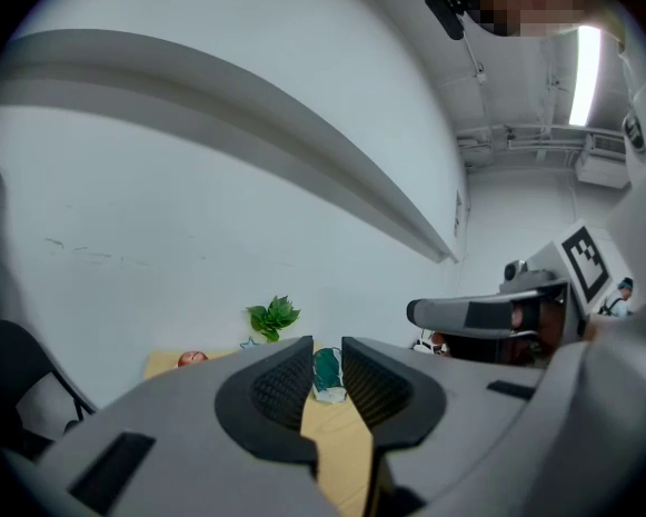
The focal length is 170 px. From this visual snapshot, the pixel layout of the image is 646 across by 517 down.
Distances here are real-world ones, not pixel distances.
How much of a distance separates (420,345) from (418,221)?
1.417 meters

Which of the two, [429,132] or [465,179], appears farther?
[465,179]

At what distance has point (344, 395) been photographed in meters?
0.378

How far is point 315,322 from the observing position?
0.711m

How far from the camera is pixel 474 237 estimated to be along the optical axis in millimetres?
2121

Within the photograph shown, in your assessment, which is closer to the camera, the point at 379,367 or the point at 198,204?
the point at 379,367

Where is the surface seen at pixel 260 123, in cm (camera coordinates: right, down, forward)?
(-20.8, -43.7, 44.2)

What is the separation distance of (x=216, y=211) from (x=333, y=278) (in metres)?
0.518

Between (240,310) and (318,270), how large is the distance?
32.8 cm

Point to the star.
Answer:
(250, 344)

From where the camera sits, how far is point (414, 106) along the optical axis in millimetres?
776

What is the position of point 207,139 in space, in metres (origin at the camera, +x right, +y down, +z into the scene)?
(-0.333, -0.335, 0.364)

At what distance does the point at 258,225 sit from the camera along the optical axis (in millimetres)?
508

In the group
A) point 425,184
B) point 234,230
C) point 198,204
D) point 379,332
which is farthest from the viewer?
point 379,332

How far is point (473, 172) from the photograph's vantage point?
2241 mm

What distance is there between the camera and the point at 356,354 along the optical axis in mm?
95

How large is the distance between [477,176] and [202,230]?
152.80 inches

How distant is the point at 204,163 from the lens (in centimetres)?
37.7
